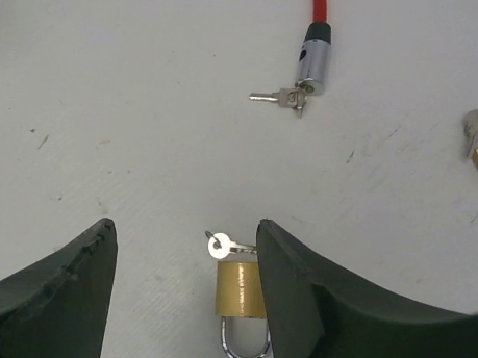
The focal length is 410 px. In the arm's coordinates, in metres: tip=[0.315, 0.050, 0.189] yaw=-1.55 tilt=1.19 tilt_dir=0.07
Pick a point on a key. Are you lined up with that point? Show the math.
Key: at (221, 246)
Where the gripper would land if lowered vertically: (212, 271)
Gap right in the image ≈ 0.006 m
Gap up in the image ≈ 0.020 m
Image right, in the arm's axes = (cos(yaw), sin(yaw)) = (cos(-1.55), sin(-1.55)) = (0.021, -1.000)
Image up, in the arm's axes = (-sin(yaw), cos(yaw)) = (1.000, 0.021)
Move = gap right × image right + gap up × image up = 0.006 × (0.021, -1.000) + 0.020 × (1.000, 0.021) = (0.020, -0.006) m
New position = tip + move = (0.315, 0.050) + (0.020, -0.006) = (0.335, 0.044) m
Distance to move = √(0.020² + (-0.006)²) = 0.021 m
Lined up (within 0.02 m)? 0.021 ≥ 0.02, so no
